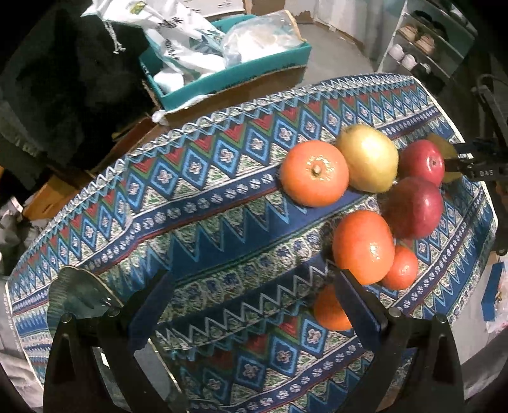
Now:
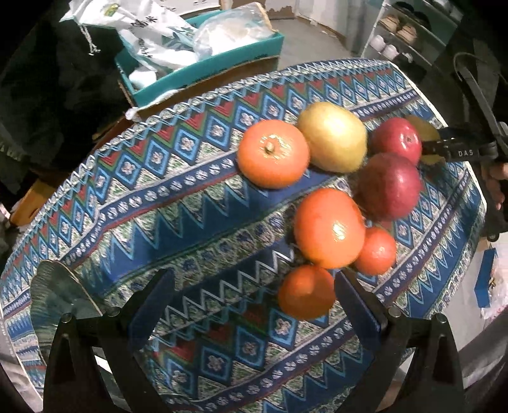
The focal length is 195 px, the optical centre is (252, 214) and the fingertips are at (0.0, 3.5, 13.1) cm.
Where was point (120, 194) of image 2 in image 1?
[157, 203]
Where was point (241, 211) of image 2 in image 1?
[281, 227]
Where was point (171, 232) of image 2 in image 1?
[212, 245]
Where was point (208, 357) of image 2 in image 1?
[244, 366]
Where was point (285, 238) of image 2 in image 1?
[321, 254]
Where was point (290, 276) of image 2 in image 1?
[324, 289]
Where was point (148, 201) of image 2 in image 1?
[188, 212]
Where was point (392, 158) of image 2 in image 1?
[421, 183]
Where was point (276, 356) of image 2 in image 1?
[306, 364]
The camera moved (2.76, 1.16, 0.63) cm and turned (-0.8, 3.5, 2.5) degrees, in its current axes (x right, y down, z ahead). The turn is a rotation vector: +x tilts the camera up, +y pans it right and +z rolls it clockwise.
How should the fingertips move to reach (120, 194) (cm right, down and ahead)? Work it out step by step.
Same point in image 1: (157, 203)
Lens distortion: too large to triangulate
Depth by eye ≈ 16.2 cm
Right of the camera ≈ -13.2 cm
Down from the camera ≈ -2.0 cm
From the fingertips = (right, down, depth) - fingertips = (-13.2, -2.0, 16.2) - (0.0, 3.5, 13.1) = (-13.2, -5.5, 3.1) cm
Is that point where the fingertips would close? no
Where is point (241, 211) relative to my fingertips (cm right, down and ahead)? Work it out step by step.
Same point in image 1: (281, 227)
Lens distortion: small
Without the rotation = (281, 227) rotated by (0.8, -3.5, -2.5) degrees = (269, 223)
Disparity in x = 269 - 241 = 28 px
Pixels from centre = 269 - 252 = 17 px
Depth = (focal length * move right - pixels from centre * move ahead) / disparity = (195 * 2.76 - 17 * 0.63) / 28 = (538.2 - 10.71) / 28 = 527.49 / 28 = 18.8 cm
Right of the camera = (x - centre x) * depth / focal length = (241 - 252) * 18.8 / 195 = -1.1 cm
Down from the camera = (y - centre y) * depth / focal length = (211 - 214) * 18.8 / 195 = -0.3 cm
From the fingertips = (right, down, depth) - fingertips = (-1.1, -0.3, 18.8) - (0.0, 3.5, 13.1) = (-1.1, -3.8, 5.7) cm
Is that point where the fingertips would close? no
